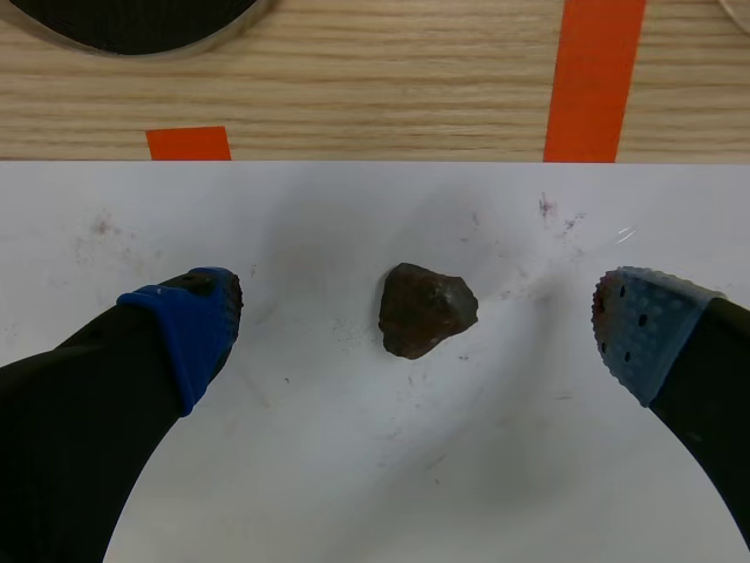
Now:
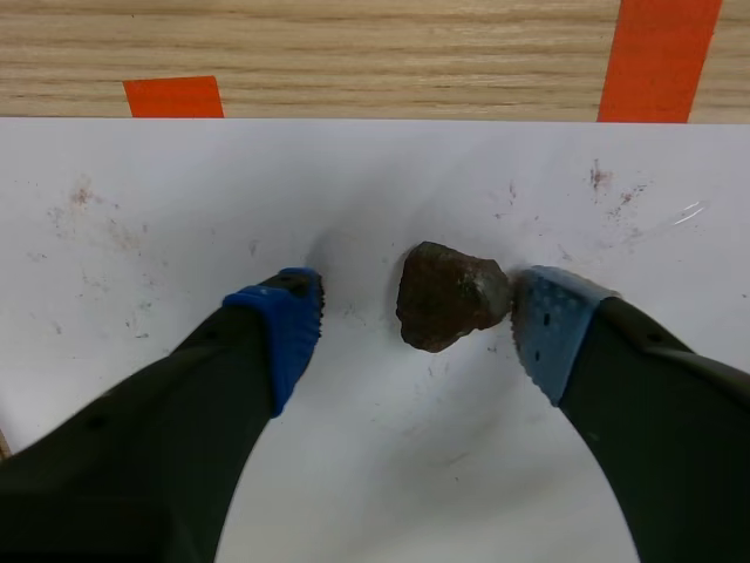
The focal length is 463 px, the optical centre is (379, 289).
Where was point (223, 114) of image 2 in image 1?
[230, 157]
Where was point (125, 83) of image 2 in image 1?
[148, 132]
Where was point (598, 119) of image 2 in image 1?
[543, 159]
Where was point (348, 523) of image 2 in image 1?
[338, 528]
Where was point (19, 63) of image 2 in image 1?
[57, 116]
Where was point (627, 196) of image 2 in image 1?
[570, 222]
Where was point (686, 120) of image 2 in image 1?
[613, 160]
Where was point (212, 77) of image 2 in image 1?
[222, 127]
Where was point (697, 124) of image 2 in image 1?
[623, 164]
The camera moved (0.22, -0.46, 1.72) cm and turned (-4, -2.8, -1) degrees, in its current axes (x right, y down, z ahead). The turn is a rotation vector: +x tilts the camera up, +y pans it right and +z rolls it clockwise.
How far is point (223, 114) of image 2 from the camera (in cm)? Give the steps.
Same point in image 1: (230, 157)
Lens distortion: small
Without the rotation = (230, 157) rotated by (4, 2.8, 1) degrees = (254, 121)
Parallax in x = 254 - 223 = 31 px
Pixels from centre = 254 - 379 = -125 px
Depth = (focal length * move right - pixels from centre * move ahead) / parallax = (463 * 0.22 - (-125) * 1.72) / 31 = (101.86 - (-215)) / 31 = 316.86 / 31 = 10.2 cm
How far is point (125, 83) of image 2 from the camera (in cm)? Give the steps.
Same point in image 1: (148, 132)
Lens distortion: small
Without the rotation = (148, 132) rotated by (4, 2.8, 1) degrees = (173, 95)
Parallax in x = 173 - 125 = 48 px
Pixels from centre = 173 - 379 = -206 px
Depth = (focal length * move right - pixels from centre * move ahead) / parallax = (463 * 0.22 - (-206) * 1.72) / 48 = (101.86 - (-354.32)) / 48 = 456.18 / 48 = 9.5 cm
